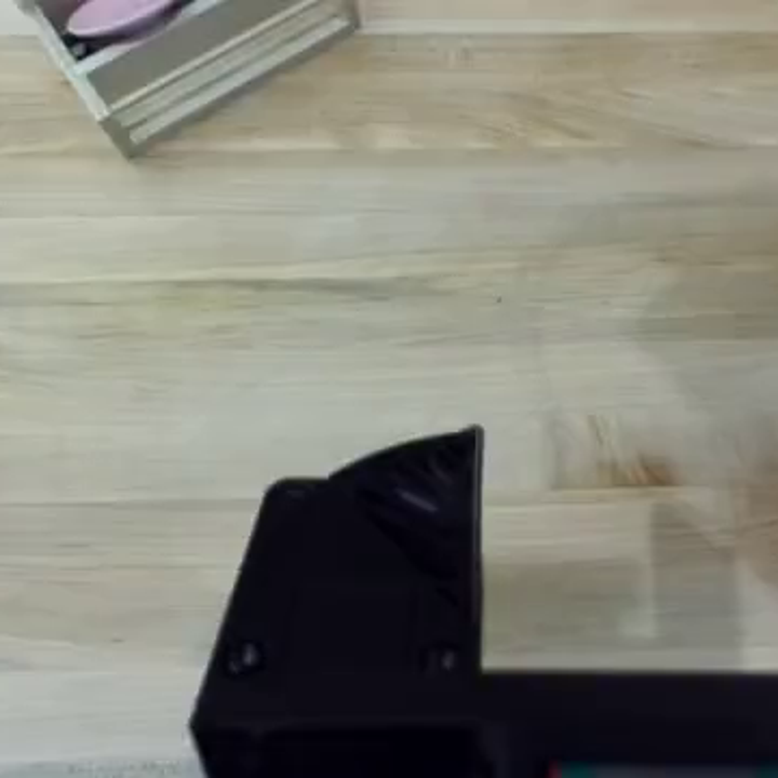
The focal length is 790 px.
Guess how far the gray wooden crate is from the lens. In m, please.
0.510 m.
